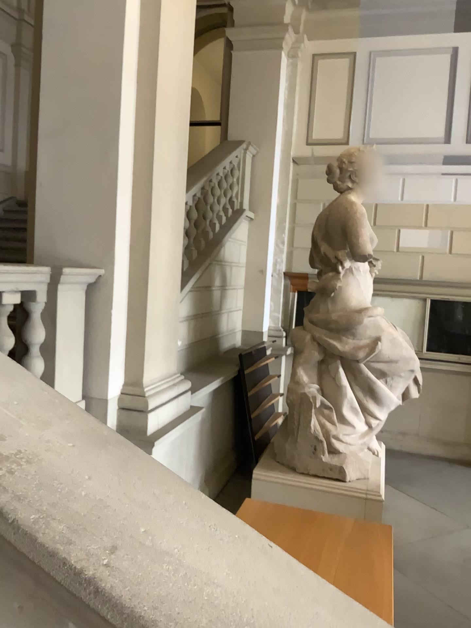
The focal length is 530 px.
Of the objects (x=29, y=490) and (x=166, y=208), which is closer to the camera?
(x=29, y=490)

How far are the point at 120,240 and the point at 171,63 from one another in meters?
1.18

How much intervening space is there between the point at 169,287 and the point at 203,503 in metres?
2.98

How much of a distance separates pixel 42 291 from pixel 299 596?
2.45 meters

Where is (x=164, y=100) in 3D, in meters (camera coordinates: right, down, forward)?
(-0.45, -1.33, 3.39)

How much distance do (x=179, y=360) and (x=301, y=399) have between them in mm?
1447

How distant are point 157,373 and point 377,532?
1748 millimetres

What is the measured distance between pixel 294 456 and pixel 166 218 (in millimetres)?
2569

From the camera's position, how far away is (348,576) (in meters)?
2.26

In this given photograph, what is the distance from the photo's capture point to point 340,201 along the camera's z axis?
496cm

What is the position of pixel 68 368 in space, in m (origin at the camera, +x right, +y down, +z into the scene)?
(-0.96, 0.35, 3.06)

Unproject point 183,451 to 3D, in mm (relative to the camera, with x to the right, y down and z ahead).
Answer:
(-366, 1046, 3816)

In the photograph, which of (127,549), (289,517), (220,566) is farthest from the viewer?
(289,517)

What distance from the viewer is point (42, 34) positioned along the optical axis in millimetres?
3207

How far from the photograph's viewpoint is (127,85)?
10.3ft

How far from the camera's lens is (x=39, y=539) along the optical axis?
581 millimetres

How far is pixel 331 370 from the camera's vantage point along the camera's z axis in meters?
4.92

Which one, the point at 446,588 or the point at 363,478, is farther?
the point at 363,478

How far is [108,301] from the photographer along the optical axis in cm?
329

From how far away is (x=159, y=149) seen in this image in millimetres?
3461

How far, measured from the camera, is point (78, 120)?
10.5 ft

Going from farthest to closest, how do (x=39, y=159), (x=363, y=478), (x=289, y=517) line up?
(x=363, y=478)
(x=39, y=159)
(x=289, y=517)

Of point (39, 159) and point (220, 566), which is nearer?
point (220, 566)
